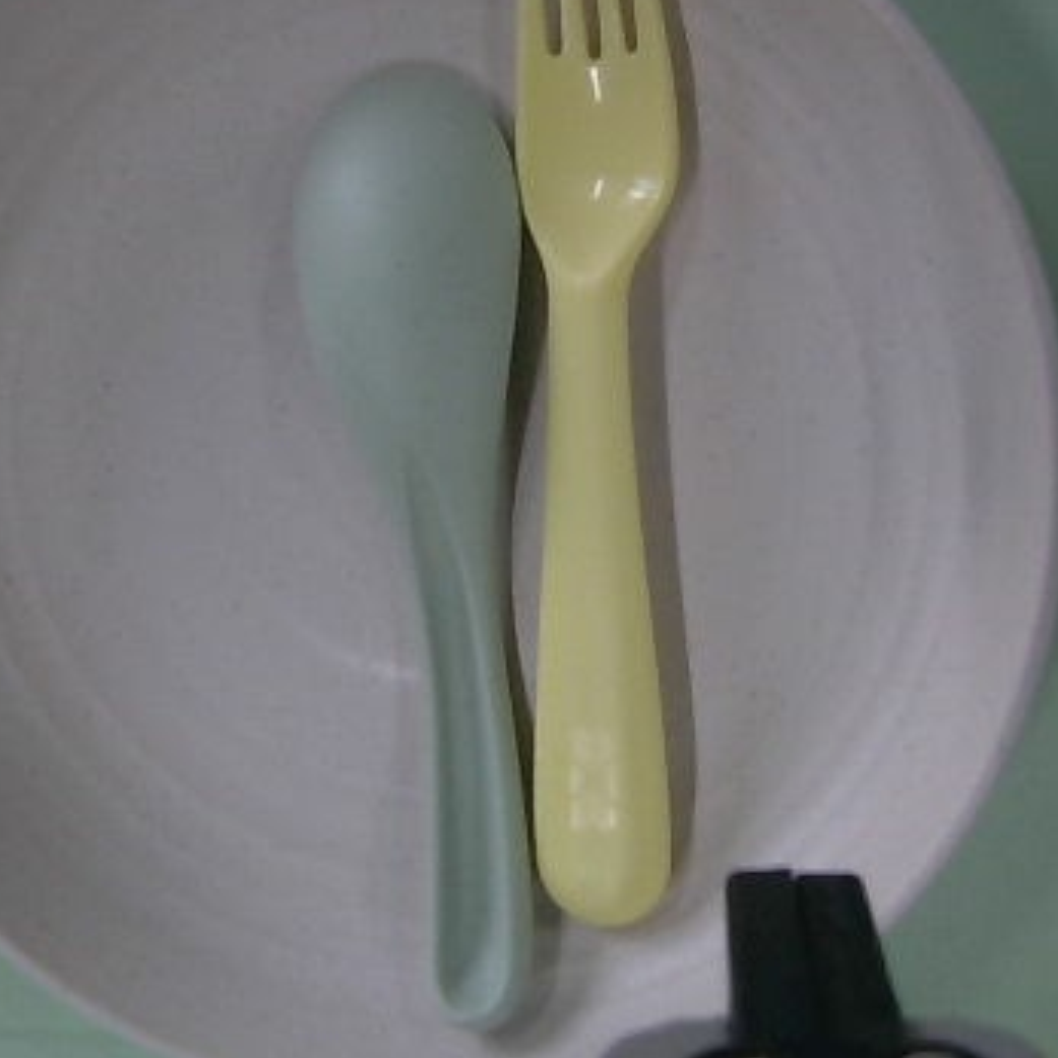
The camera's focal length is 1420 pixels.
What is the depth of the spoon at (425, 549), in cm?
22.3
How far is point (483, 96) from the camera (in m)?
0.22
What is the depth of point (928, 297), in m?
0.21
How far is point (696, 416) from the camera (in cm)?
22.4
